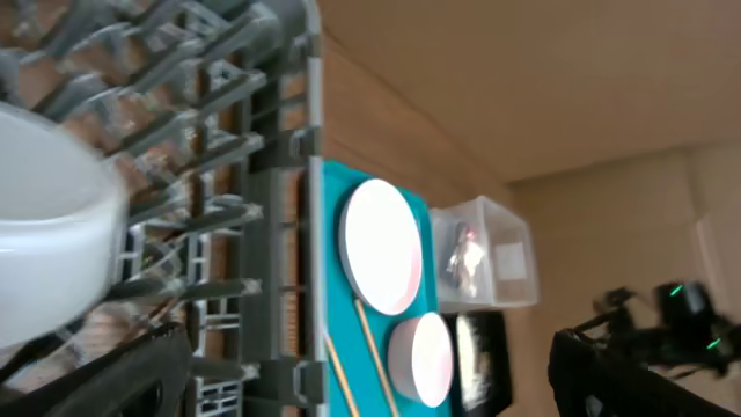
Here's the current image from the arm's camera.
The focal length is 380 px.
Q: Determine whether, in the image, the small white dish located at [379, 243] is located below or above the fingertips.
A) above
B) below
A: A)
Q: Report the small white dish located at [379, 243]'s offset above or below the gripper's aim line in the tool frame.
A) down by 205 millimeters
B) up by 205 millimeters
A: A)
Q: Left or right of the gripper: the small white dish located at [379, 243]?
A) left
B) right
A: B)
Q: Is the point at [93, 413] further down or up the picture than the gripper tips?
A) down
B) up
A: A)
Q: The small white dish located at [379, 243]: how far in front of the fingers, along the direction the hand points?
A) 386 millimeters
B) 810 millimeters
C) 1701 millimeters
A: A)
